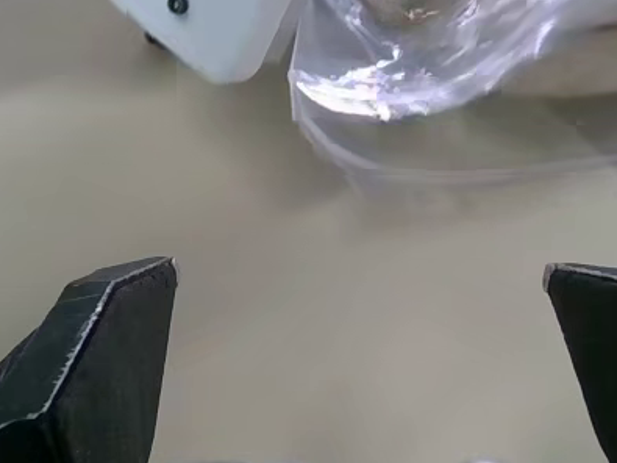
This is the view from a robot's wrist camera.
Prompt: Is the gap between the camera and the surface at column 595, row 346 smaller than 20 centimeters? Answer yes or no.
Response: Yes.

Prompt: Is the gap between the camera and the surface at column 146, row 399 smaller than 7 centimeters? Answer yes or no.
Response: No.

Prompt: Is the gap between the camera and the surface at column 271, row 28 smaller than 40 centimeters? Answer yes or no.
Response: Yes.

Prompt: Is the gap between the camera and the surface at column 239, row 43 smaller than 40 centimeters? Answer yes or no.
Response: Yes.

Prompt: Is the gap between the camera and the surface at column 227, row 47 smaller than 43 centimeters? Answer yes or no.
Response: Yes.

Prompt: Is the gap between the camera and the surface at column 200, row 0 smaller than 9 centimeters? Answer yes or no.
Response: No.

